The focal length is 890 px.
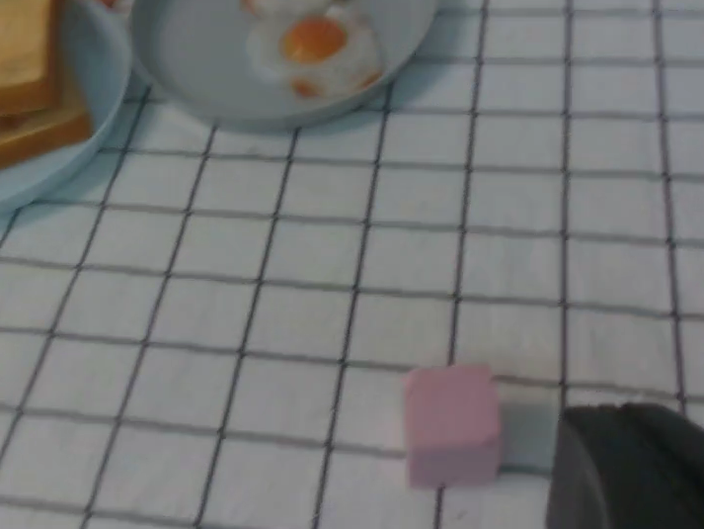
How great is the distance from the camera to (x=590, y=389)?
40.1cm

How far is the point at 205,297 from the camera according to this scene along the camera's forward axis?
438mm

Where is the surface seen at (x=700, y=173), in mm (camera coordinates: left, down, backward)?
(-172, -45, -468)

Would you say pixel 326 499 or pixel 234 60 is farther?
pixel 234 60

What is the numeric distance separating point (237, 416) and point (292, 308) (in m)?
0.062

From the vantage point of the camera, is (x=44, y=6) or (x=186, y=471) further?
(x=44, y=6)

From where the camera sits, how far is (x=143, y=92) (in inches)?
20.82

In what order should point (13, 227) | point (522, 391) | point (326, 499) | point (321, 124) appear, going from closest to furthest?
point (326, 499) < point (522, 391) < point (13, 227) < point (321, 124)

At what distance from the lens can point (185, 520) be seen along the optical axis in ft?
1.214

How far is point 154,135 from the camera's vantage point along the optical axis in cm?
50.7

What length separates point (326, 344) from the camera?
0.420 metres

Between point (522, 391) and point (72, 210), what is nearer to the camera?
point (522, 391)

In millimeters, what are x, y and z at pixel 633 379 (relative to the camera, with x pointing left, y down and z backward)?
(-120, 49, -402)

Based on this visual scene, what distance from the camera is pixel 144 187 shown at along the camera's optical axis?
0.484 meters

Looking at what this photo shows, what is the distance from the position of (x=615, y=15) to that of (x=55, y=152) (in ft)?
1.094

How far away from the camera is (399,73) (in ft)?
1.653

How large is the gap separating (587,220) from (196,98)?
22.7 centimetres

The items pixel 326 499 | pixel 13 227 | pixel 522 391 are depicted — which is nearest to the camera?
pixel 326 499

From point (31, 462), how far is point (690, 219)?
330 millimetres

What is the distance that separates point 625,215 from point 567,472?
1.226 ft

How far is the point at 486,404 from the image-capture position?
358 mm

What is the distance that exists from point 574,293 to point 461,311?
0.172 feet

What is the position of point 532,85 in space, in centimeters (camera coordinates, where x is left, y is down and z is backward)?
(-10.0, -10.0, -51.1)
